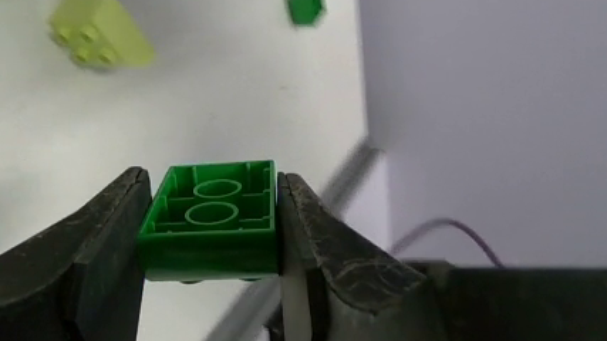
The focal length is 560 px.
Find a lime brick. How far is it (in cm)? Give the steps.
Location: (100, 36)
Edge pixels: (53, 33), (138, 27)
Apparent size = √((138 - 53)² + (33 - 27)²) = 85 px
True size ≈ 4.2 cm
Distance from the camera = focal length · true size / apparent size = 560 · 4.2 / 85 = 27.7 cm
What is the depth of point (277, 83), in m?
0.510
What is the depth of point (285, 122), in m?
0.527
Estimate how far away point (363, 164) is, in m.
0.764
